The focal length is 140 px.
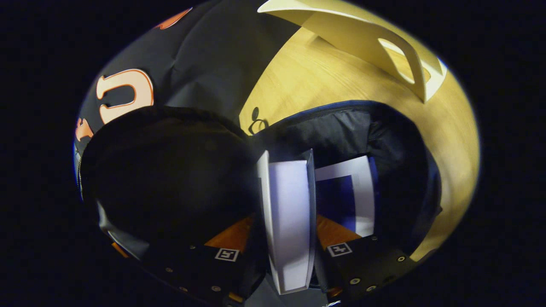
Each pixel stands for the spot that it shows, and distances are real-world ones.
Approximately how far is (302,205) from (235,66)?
469mm

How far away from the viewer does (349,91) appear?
0.564 feet

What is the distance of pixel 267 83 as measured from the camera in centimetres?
39.5

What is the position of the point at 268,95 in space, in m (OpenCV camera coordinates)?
(-0.017, -0.217, 0.389)

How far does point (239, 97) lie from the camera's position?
1.682ft

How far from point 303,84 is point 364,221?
0.309 m

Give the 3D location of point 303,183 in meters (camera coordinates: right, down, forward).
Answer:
(0.022, 0.023, 0.099)

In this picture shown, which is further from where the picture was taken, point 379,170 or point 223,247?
point 379,170

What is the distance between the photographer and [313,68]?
23.0 cm

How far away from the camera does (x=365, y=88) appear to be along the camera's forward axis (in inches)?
5.72

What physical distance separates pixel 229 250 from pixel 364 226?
0.147 m

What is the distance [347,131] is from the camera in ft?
0.477

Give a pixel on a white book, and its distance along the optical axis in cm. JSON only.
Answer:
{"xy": [290, 221], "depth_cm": 9.0}

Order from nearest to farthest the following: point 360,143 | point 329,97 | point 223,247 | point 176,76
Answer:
1. point 223,247
2. point 360,143
3. point 329,97
4. point 176,76

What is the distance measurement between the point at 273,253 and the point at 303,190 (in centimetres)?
6.2

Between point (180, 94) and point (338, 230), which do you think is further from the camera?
point (180, 94)

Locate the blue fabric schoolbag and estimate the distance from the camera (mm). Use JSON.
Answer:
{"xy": [354, 128], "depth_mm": 137}

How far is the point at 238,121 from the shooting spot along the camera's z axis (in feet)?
2.085

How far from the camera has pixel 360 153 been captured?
140 millimetres
